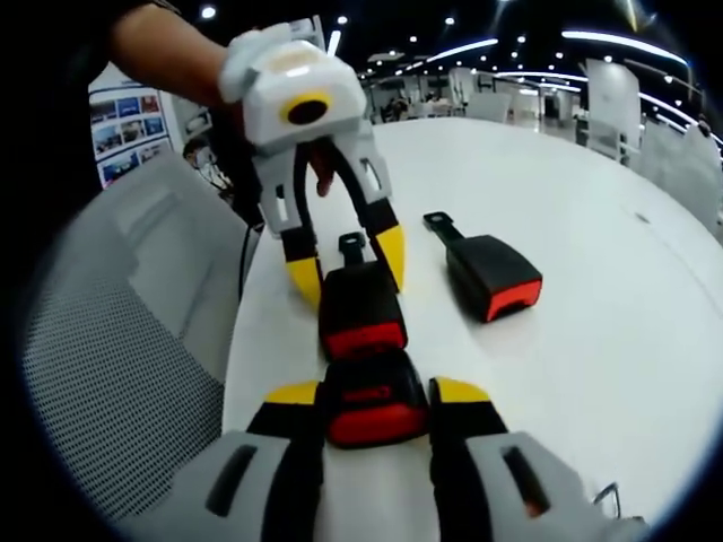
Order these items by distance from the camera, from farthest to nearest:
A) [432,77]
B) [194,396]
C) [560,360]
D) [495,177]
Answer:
1. [432,77]
2. [495,177]
3. [194,396]
4. [560,360]

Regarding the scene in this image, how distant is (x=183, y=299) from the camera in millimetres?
176

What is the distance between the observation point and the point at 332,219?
306 mm

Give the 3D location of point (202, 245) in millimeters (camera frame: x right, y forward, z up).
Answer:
(-192, 225, 36)

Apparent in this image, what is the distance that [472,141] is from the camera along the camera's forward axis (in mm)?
589

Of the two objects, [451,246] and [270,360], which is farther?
[451,246]

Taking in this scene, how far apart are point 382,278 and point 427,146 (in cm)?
58.4

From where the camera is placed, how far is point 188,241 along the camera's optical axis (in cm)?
20.6

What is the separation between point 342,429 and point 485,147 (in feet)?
2.255

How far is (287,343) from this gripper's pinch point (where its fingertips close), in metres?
0.076

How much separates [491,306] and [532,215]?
190 millimetres

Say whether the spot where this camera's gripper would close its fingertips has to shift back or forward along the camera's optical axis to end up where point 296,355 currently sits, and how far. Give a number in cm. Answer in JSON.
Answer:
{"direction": "forward", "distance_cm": 2.9}

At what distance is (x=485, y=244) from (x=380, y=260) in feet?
0.272

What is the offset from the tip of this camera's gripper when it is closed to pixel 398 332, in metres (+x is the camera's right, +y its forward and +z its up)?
(0.012, 0.002, 0.031)

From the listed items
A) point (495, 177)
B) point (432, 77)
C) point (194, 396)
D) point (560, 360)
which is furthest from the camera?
point (432, 77)

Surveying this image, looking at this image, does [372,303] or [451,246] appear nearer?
[372,303]

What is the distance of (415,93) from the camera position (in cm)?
446.8

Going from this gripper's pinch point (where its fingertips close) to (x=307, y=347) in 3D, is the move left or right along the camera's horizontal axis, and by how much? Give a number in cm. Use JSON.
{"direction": "left", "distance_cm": 4.7}

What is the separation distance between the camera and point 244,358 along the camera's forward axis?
15.8 cm

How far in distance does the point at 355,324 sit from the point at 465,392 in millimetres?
68

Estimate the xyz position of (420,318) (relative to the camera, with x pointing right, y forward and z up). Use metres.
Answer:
(0.036, 0.161, -0.029)

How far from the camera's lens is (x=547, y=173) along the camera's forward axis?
13.67 inches

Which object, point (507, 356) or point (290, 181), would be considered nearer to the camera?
point (507, 356)

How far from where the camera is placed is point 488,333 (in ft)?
0.456

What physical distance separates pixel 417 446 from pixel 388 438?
20 millimetres

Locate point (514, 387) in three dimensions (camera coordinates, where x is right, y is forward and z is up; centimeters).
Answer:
(8.3, 10.7, -6.4)

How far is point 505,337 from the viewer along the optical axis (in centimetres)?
13.4
